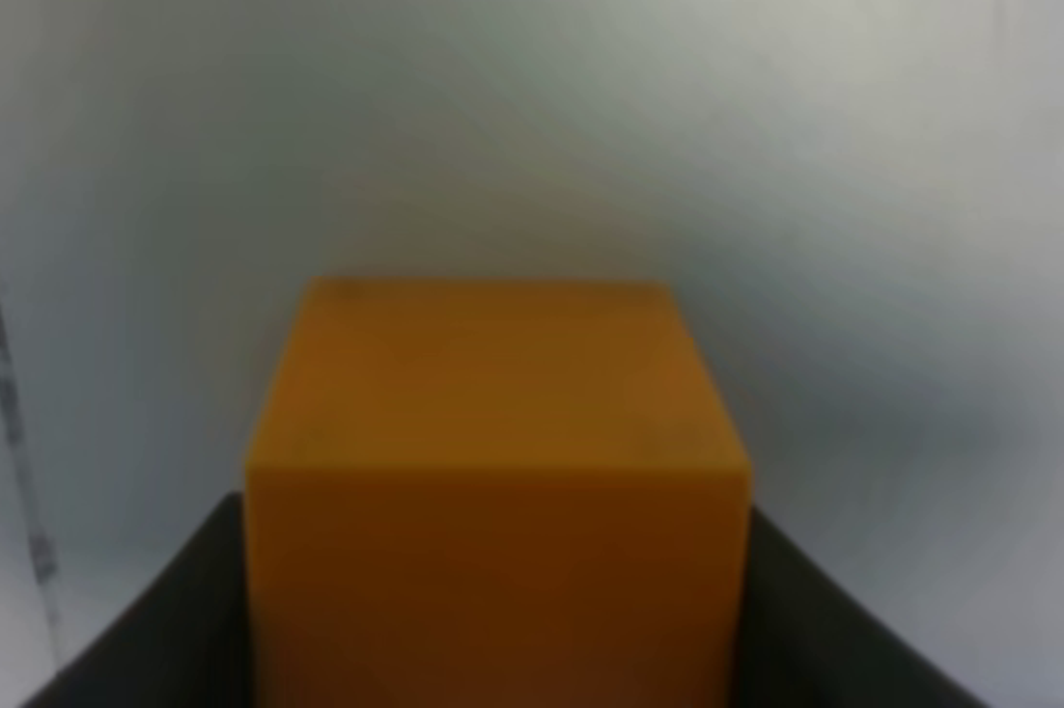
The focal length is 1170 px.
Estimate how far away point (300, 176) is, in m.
0.13
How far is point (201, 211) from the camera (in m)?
0.13
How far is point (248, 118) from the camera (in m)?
0.12
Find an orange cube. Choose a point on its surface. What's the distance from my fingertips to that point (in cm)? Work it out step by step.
Where the fingertips would meet: pixel (489, 537), depth ≈ 12.4 cm
Orange cube: pixel (495, 494), depth ≈ 9.5 cm
Forward = object depth - fingertip depth = 9.5 - 12.4 = -2.9 cm
Right of the fingertips ≈ 0.0 cm
Down from the fingertips ≈ -1.0 cm
Total distance = sqrt(forward^2 + right^2 + down^2) = sqrt((-2.9)^2 + 0.0^2 + (-1.0)^2) = 3.1 cm
